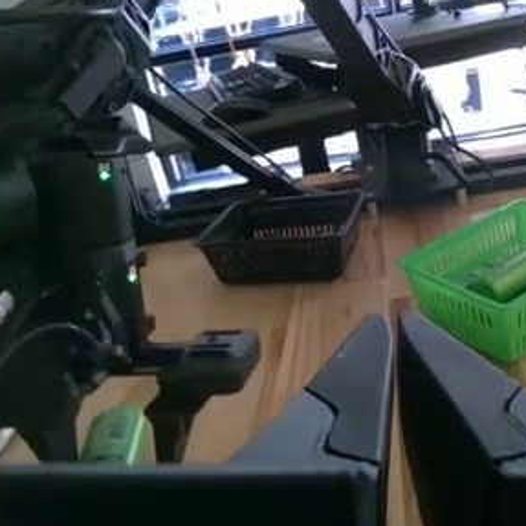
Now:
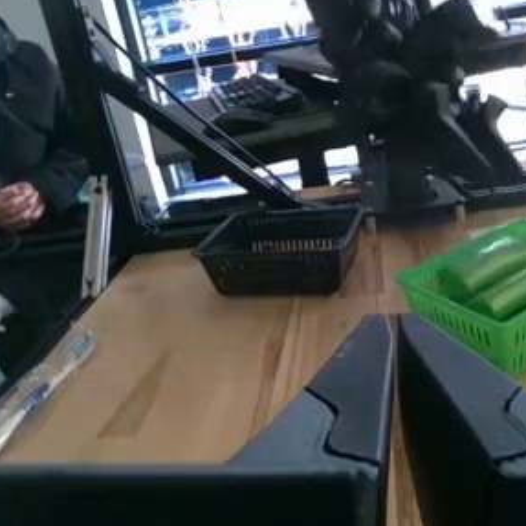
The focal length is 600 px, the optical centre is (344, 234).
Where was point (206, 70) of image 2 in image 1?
[204, 61]
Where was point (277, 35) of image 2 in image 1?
[275, 23]
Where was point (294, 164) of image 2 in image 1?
[294, 151]
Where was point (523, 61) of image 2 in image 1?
[522, 42]
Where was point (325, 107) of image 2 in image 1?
[324, 93]
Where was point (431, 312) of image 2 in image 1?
[433, 295]
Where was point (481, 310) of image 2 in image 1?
[483, 292]
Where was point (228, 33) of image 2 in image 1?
[225, 23]
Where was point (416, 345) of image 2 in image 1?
on the gripper
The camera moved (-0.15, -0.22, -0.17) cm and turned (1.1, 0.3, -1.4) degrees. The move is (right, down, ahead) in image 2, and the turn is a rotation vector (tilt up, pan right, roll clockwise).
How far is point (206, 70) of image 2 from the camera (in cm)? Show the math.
Same point in image 1: (204, 61)
Lens distortion: small
Corrected for the turn = (204, 61) rotated by (-1.1, -0.3, 1.4) degrees = (206, 70)
Shift in x = 206 - 206 = 0 px, too small to triangulate
Depth by eye ≈ 342.2 cm
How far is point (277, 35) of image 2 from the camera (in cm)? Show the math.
Same point in image 1: (275, 23)
Lens distortion: small
Corrected for the turn = (275, 23) rotated by (-1.1, -0.3, 1.4) degrees = (277, 34)
Shift in y = 34 - 35 = -1 px, too small to triangulate
Depth by eye ≈ 334.7 cm
